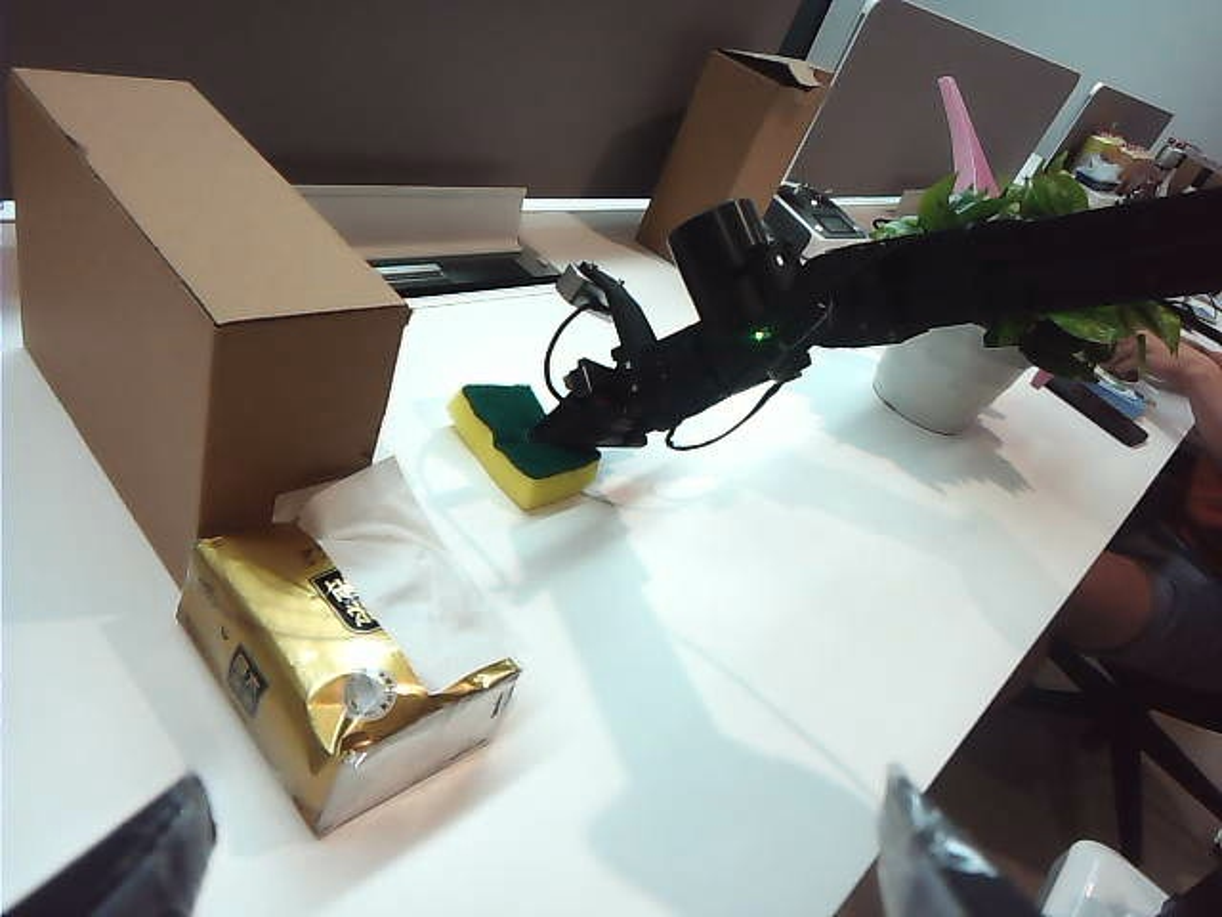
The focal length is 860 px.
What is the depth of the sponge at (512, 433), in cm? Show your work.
Actual size ~ 11.3 cm
Endpoints: (465, 386), (573, 494)
Size in the image = sqrt((573 - 465)**2 + (494 - 386)**2) = 153 px
Distance from the camera = focal length * actual size / size in the image = 860 * 11.3 / 153 = 63.5 cm
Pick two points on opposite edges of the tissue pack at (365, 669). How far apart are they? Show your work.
Actual size ~ 14.1 cm
Endpoints: (274, 525), (431, 774)
Size in the image = sqrt((431 - 274)**2 + (774 - 525)**2) = 294 px
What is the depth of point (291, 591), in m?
0.395
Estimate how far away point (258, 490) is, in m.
0.419
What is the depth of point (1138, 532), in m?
1.440
